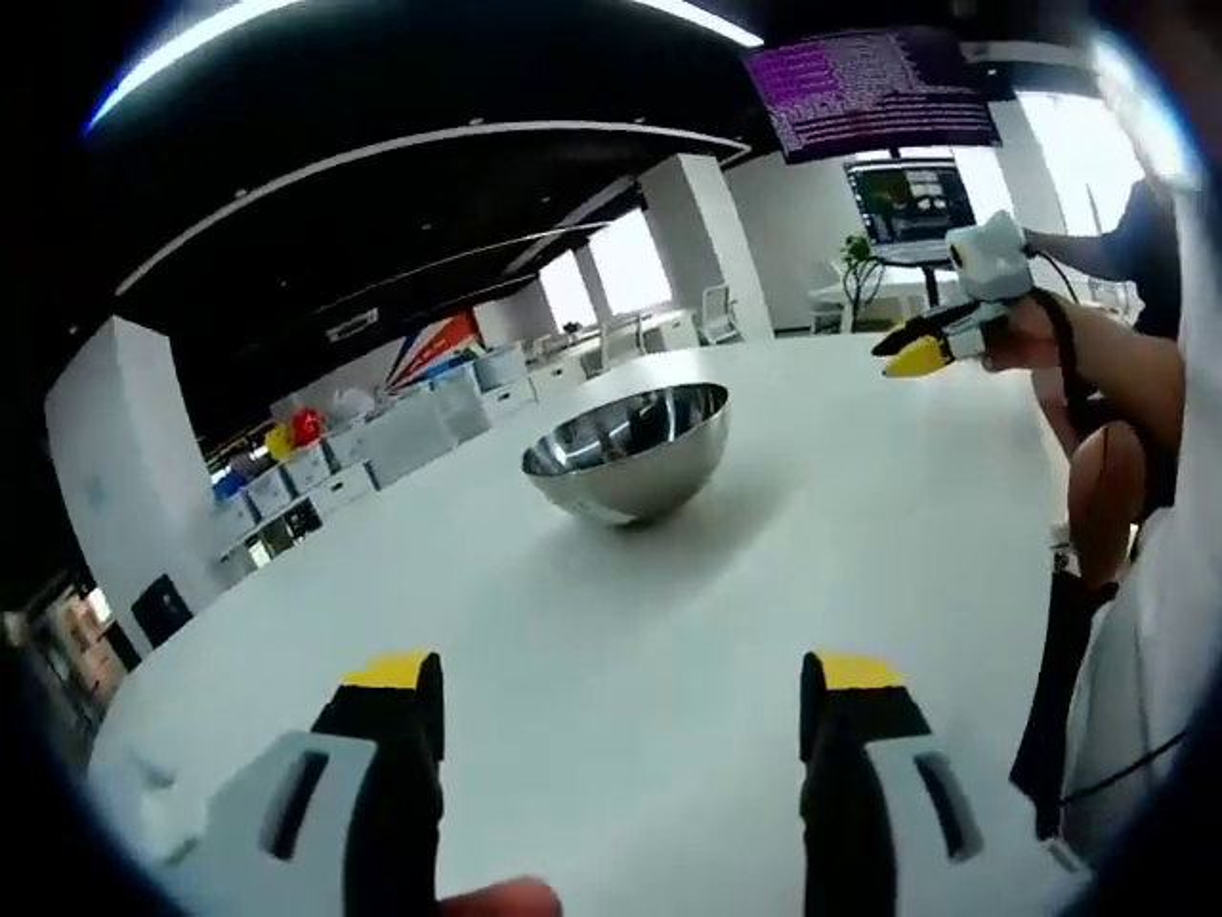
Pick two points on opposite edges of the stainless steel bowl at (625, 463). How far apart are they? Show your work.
Physical size ≈ 16.0 cm
Edge pixels: (542, 490), (726, 428)
Size in the image = √((726 − 542)² + (490 − 428)²) = 194 px
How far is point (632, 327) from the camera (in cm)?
282.0
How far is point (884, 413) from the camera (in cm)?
40.0
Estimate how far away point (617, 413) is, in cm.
44.9
